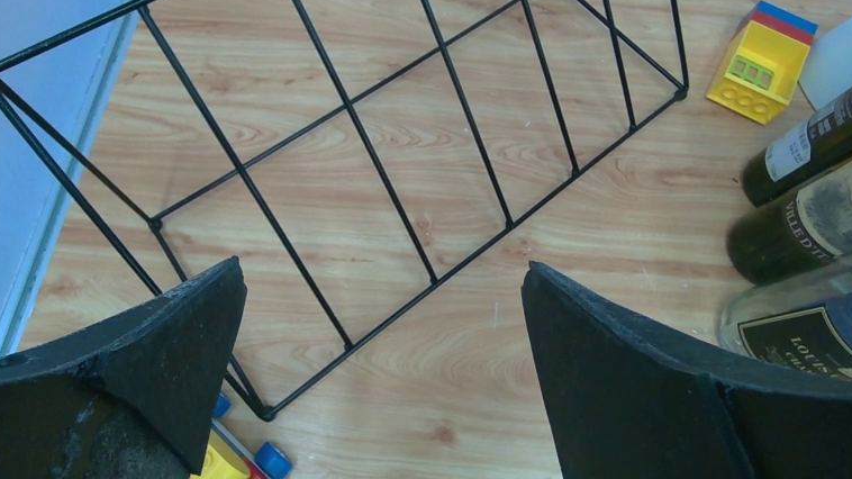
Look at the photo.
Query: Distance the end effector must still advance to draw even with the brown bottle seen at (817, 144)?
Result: 8.1 inches.
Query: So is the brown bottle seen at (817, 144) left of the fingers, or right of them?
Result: Right.
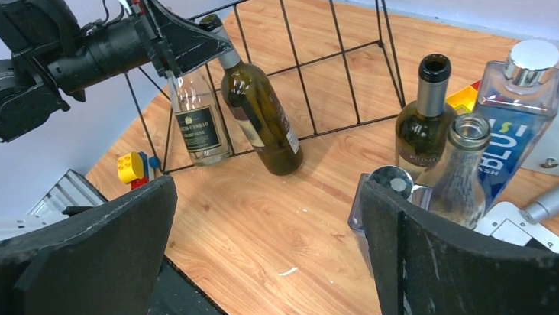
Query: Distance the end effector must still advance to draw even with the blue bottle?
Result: 5.1 inches.
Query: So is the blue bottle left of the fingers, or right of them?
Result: Right.
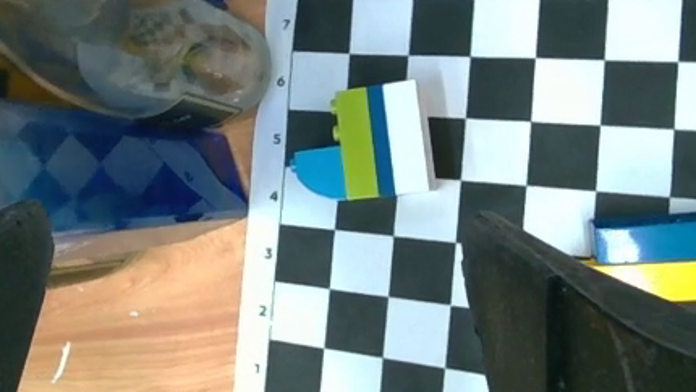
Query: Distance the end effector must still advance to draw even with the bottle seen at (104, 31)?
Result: 5.8 inches.
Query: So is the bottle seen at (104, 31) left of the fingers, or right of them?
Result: Left.
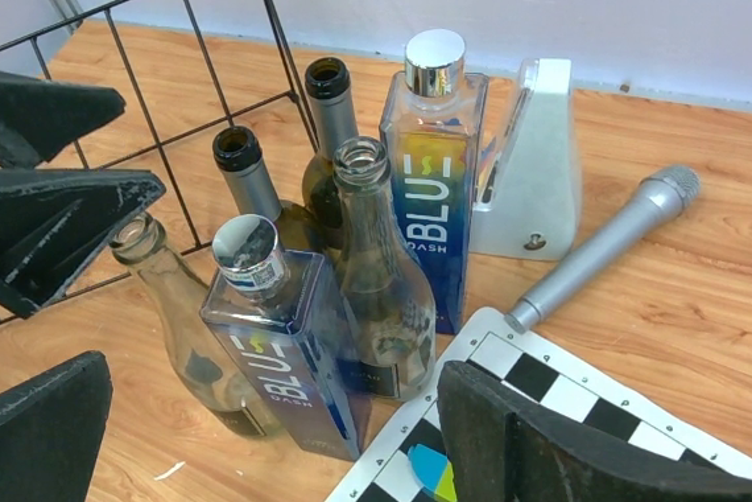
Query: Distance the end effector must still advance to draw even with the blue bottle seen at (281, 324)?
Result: 3.7 inches.
